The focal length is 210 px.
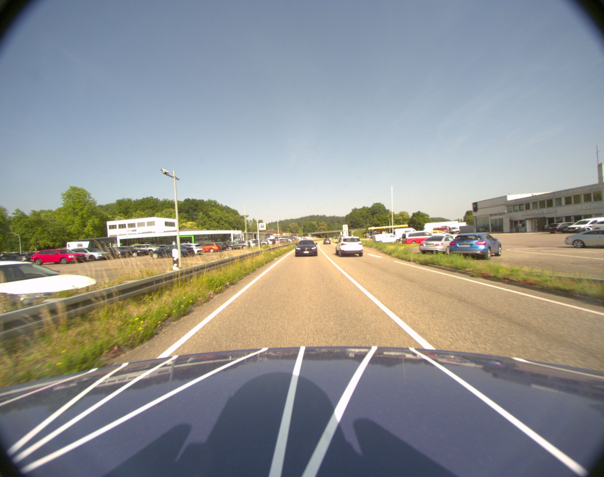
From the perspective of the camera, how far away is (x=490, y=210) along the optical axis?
176 feet

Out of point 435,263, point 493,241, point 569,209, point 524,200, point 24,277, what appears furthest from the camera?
point 524,200

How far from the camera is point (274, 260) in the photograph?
51.3 ft

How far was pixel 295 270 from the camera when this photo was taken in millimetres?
11378

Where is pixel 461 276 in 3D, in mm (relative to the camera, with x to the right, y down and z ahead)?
(6093, 1360, 8169)

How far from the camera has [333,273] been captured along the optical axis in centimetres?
1013

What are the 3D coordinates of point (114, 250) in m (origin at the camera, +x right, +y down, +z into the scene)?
(-24.07, 1.21, 27.10)

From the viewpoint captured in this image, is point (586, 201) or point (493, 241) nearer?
point (493, 241)

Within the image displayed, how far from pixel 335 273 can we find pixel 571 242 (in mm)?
20072

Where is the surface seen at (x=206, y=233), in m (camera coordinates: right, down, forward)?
(-33.09, -2.37, 72.60)

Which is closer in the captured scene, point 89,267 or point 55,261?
point 89,267

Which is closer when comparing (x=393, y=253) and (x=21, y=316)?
(x=21, y=316)

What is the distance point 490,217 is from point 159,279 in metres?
71.0

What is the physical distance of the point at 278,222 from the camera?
5512 cm

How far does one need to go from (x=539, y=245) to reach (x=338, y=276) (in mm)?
23899

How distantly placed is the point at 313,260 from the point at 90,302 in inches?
520

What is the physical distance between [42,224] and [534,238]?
9825 centimetres

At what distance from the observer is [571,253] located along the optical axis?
13.7m

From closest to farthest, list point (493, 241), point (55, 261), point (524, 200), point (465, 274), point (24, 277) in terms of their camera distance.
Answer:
point (24, 277), point (465, 274), point (493, 241), point (55, 261), point (524, 200)

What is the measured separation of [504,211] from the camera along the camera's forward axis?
49.8 m

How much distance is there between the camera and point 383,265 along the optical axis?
40.0ft

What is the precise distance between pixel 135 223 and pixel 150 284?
79.1 metres

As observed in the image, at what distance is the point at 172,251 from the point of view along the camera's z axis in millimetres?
23697
